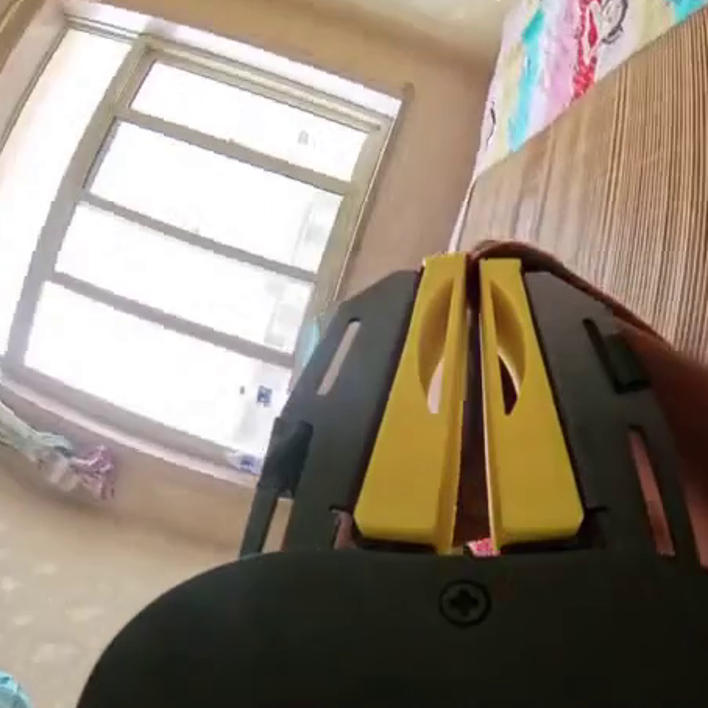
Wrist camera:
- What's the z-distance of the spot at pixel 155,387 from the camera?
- about 82.8in
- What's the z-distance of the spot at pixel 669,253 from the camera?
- about 18.6in
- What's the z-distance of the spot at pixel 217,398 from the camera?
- about 83.7in
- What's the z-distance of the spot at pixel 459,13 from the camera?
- about 59.9in
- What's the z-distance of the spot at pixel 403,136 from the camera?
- about 74.9in
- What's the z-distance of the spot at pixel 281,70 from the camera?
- about 77.4in
